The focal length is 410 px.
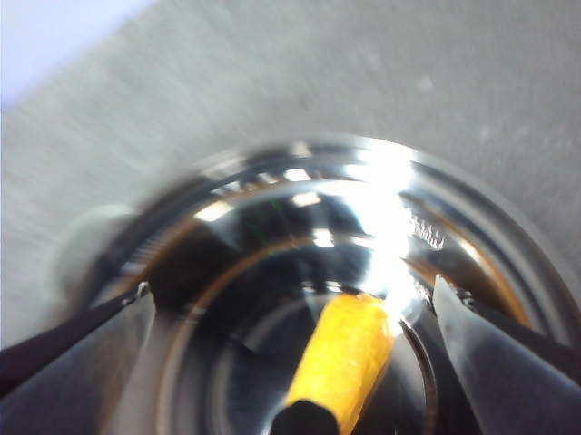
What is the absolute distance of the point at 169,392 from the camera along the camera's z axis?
9.12 inches

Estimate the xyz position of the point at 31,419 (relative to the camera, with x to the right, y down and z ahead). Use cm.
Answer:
(-5.0, 3.8, 7.7)

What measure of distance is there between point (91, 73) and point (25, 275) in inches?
10.78

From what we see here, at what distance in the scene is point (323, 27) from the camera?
1.547 ft

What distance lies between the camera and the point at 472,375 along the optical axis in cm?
11.1

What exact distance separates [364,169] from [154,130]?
12.31 inches

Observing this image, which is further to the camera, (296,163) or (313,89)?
(313,89)

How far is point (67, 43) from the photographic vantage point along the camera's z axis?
0.547 m

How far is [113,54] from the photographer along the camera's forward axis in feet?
1.749

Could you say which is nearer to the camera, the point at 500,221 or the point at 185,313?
the point at 500,221

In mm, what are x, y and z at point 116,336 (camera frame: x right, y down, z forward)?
(-46, 31, 105)

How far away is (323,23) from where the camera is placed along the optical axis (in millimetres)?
476

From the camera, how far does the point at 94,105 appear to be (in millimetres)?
489

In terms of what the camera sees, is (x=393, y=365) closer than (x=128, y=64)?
Yes

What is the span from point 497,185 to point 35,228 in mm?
432

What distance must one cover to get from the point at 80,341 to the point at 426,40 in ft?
1.429

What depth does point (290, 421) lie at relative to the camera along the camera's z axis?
19.8 centimetres

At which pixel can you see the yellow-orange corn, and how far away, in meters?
[344,353], 0.209 meters
